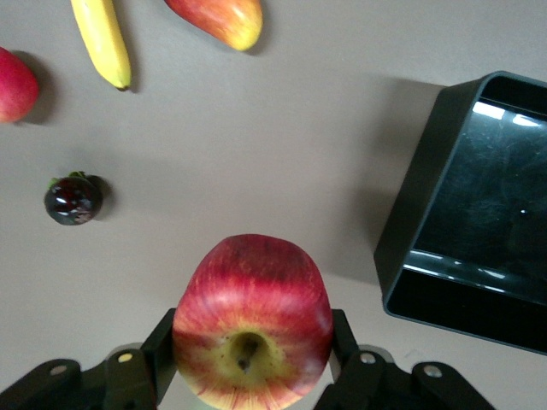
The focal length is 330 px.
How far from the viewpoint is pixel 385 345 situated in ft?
1.565

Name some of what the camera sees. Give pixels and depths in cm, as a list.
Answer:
- apple (252, 320): 12.2 cm

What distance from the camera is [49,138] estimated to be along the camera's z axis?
16.03 inches

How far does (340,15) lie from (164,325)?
338mm

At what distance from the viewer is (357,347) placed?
0.121 metres

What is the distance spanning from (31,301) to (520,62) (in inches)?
27.78

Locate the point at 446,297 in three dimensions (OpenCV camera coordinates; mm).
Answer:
(203, 106, 393)

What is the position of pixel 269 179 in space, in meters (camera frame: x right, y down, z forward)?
(-0.008, -0.035, 0.405)

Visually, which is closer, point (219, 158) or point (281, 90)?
point (281, 90)

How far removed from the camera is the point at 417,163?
36.1 centimetres

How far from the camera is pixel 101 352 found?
20.49 inches

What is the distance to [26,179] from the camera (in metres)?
0.428

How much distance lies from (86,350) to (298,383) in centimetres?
52.5

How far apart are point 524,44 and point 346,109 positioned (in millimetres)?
187

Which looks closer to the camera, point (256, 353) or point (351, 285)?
point (256, 353)

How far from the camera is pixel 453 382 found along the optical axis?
0.098 metres

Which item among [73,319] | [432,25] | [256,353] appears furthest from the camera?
[73,319]

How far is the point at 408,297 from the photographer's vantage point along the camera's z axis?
0.374 metres
